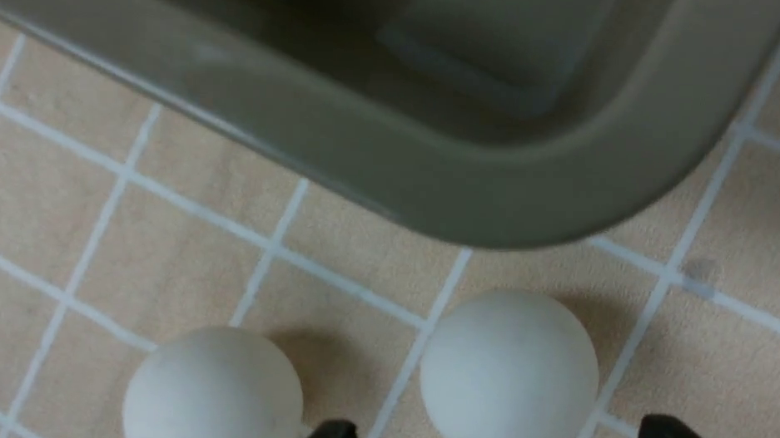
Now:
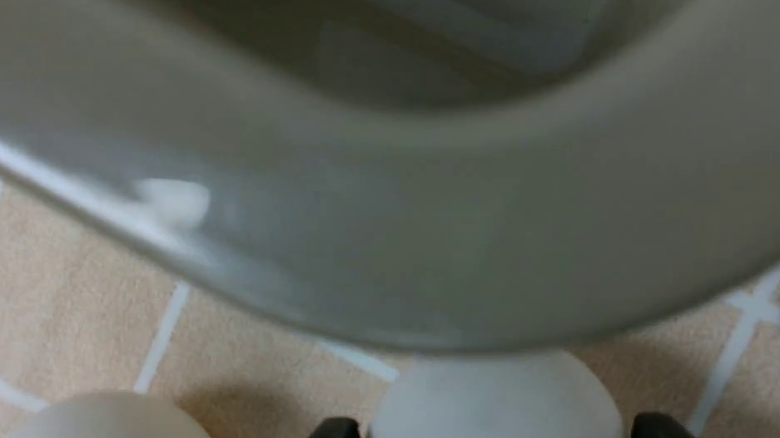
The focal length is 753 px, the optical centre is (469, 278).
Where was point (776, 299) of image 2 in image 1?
[681, 269]
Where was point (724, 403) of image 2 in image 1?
[647, 337]
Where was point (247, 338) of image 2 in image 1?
[312, 296]
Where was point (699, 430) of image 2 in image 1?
[631, 358]
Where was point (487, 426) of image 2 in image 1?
[494, 336]
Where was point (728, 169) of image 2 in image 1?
[623, 168]
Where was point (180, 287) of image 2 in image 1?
[263, 259]
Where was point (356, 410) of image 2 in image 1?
[391, 347]
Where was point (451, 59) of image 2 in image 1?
[464, 101]
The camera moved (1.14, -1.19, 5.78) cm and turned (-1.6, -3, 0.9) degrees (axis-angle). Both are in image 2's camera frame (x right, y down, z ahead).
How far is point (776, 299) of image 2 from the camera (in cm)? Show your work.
Same point in image 1: (681, 269)
Lens distortion: small
With the camera's turn undone = (681, 269) rotated by (1.6, 3, -0.9) degrees = (724, 244)
Parallax in y = 244 - 299 = -55 px
Pixels from centre = 244 - 278 = -34 px
Depth = (focal length × move down - pixels from centre × move ahead) / parallax = (753 × (-1.19) - (-34) × 5.78) / (-55) = (-896.07 - (-196.52)) / (-55) = -699.55 / (-55) = 12.7 cm
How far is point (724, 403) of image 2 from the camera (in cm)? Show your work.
Same point in image 1: (647, 337)
Lens distortion: small
With the camera's turn undone = (647, 337) rotated by (1.6, 3, -0.9) degrees = (690, 313)
Parallax in y = 313 - 403 = -90 px
Pixels from centre = 313 - 278 = 35 px
Depth = (focal length × move down - pixels from centre × move ahead) / parallax = (753 × (-1.19) - 35 × 5.78) / (-90) = (-896.07 - 202.3) / (-90) = -1098.37 / (-90) = 12.2 cm
